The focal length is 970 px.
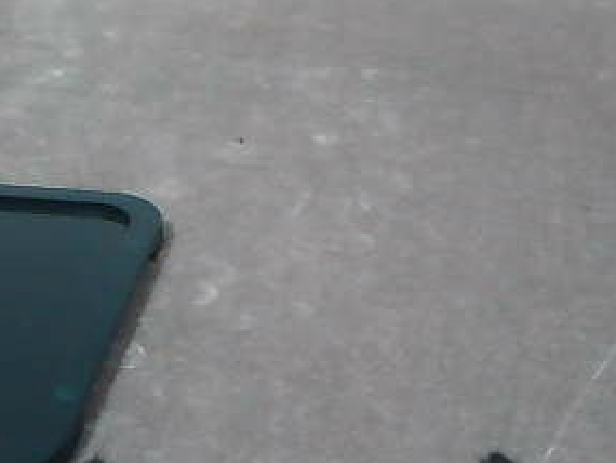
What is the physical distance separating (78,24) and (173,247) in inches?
9.99

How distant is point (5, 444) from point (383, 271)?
0.16 m

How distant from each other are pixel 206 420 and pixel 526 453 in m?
0.10

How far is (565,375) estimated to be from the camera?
1.076 feet

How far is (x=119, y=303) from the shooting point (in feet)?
1.11

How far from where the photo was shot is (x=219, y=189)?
1.389ft

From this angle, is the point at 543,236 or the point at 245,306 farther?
the point at 543,236

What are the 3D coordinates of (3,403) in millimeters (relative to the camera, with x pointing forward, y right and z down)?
(296, -93, 53)

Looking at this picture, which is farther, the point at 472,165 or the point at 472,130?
the point at 472,130

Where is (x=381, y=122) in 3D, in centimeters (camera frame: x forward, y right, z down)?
(48.9, 3.7, -5.5)

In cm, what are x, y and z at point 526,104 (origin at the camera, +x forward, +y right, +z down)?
(51.5, 11.4, -6.6)

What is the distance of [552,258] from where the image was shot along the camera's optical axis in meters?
0.39

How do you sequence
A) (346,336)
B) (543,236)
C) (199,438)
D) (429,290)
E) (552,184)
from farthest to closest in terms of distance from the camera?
1. (552,184)
2. (543,236)
3. (429,290)
4. (346,336)
5. (199,438)

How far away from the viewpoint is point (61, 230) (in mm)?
382

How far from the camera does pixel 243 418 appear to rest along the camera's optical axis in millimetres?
301

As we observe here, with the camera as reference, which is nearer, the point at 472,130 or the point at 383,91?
the point at 472,130

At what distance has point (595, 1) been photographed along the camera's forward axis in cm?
66.2

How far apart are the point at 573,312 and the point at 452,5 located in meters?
0.33

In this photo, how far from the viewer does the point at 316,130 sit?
0.48 m

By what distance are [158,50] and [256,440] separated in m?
0.32

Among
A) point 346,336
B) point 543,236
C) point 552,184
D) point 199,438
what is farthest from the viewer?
point 552,184

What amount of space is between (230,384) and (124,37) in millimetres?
310

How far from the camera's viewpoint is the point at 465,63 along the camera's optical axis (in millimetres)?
558
